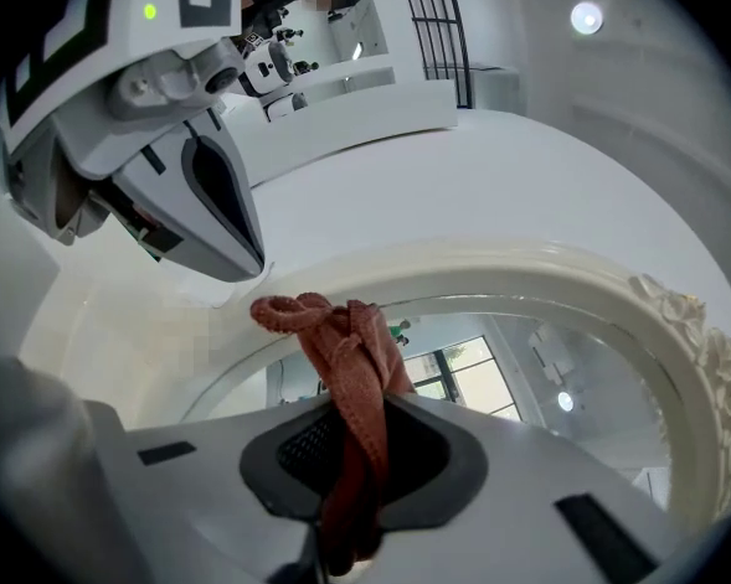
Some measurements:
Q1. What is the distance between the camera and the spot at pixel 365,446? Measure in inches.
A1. It's roughly 2.6 inches from the lens.

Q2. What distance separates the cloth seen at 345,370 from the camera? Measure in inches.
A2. Around 3.3 inches.

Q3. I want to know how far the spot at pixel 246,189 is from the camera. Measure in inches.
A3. Maybe 4.3 inches.

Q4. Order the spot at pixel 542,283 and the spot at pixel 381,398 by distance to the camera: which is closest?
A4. The spot at pixel 381,398, I think.

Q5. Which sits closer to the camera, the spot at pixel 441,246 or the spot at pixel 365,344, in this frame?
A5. The spot at pixel 365,344, I think.

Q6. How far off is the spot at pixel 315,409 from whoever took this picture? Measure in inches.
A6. 3.0 inches or so.

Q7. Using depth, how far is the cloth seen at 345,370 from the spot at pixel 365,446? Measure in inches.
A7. approx 1.4 inches

